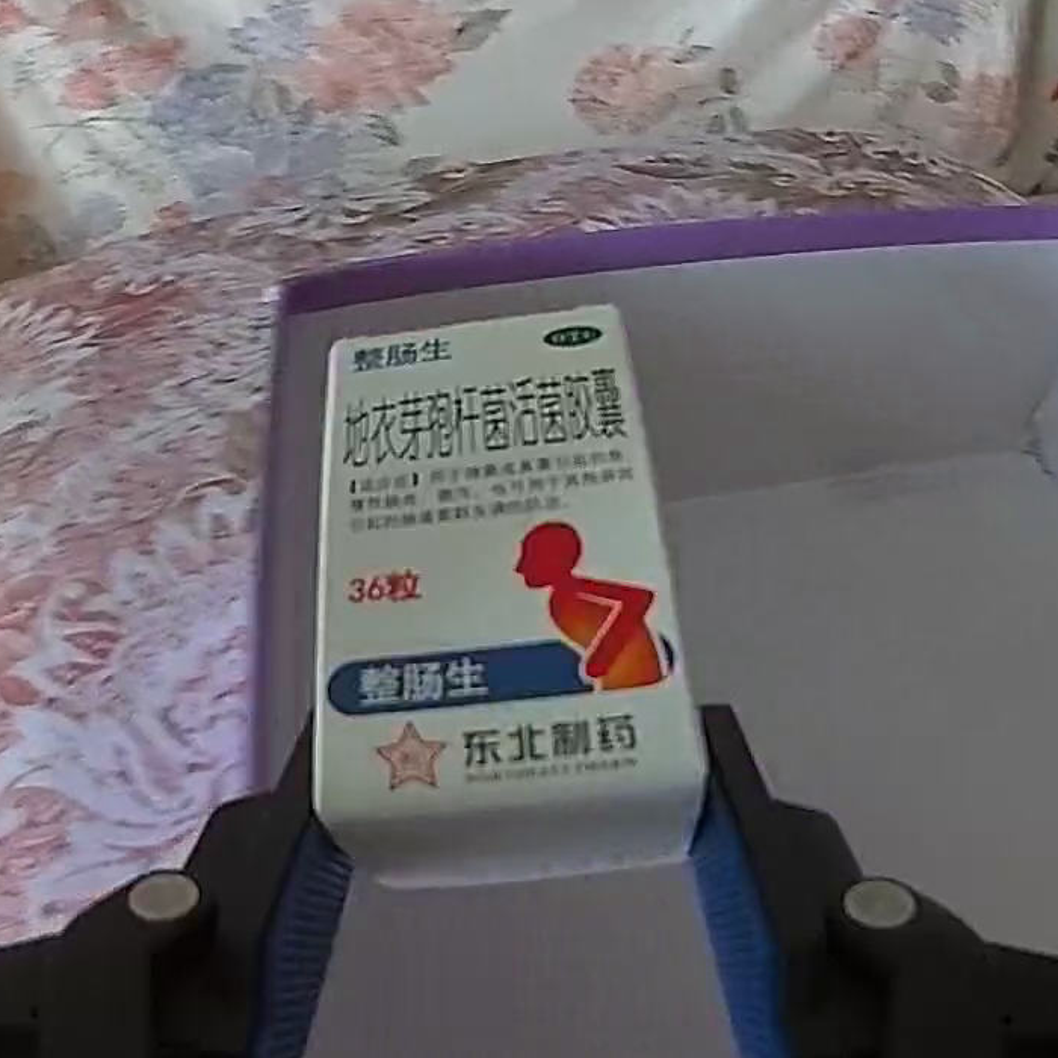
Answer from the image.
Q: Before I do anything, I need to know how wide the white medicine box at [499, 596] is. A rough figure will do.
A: 4 centimetres
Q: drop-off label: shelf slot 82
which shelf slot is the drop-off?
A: Slot 82
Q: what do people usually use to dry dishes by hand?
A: A dish towel
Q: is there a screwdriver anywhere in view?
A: No, none visible
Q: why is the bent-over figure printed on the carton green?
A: It isn't green, the figure is red and orange.
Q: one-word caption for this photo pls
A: Medicine
